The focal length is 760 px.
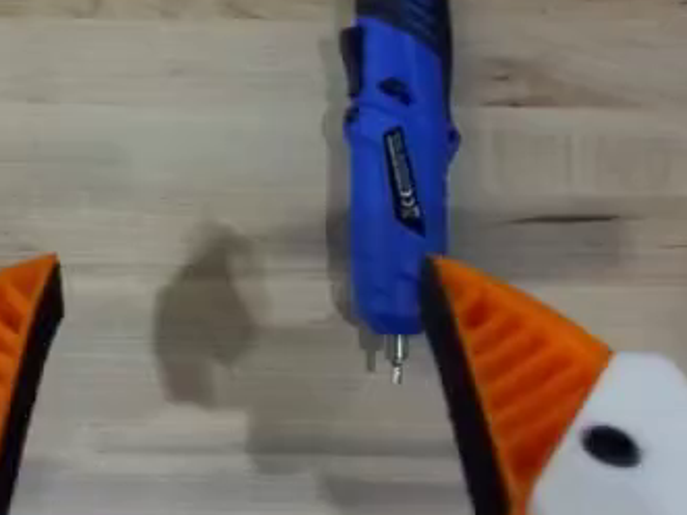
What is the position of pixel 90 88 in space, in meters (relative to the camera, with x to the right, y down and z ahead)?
(-0.134, -0.090, 0.386)

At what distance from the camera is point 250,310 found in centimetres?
39.3

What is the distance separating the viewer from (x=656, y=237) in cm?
41.9

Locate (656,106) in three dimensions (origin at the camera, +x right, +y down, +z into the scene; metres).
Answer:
(0.161, -0.079, 0.420)

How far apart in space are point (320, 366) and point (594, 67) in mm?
212

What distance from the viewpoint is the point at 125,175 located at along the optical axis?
38.7 centimetres

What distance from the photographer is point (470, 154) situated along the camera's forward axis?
40.8 cm

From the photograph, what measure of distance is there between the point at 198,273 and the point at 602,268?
0.209 metres

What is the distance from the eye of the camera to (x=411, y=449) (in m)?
0.401

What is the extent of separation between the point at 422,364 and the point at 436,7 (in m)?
0.179

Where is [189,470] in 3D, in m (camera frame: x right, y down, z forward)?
(-0.079, 0.110, 0.388)

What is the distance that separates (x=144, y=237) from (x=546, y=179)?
21.2 centimetres

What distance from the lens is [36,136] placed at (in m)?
0.382

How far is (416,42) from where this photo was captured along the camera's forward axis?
369 mm

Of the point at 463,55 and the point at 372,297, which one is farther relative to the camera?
the point at 463,55

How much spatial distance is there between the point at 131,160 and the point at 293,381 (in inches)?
5.62

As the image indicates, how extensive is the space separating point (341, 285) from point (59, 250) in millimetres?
149

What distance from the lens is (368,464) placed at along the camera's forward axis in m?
0.398

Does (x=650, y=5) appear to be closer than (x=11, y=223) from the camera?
No

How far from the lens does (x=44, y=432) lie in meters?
0.379
